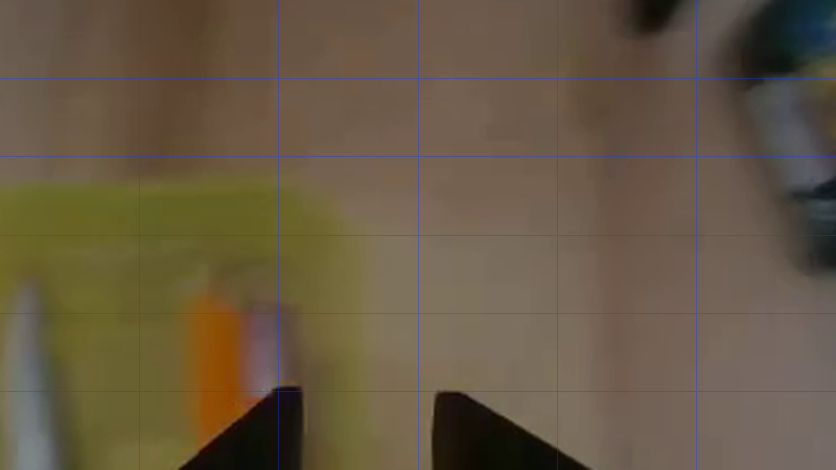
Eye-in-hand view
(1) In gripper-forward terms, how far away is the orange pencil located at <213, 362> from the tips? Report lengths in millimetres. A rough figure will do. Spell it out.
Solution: seventy-four millimetres
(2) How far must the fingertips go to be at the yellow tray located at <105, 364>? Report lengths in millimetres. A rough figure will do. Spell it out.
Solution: one hundred seven millimetres
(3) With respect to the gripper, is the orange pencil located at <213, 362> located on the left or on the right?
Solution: left
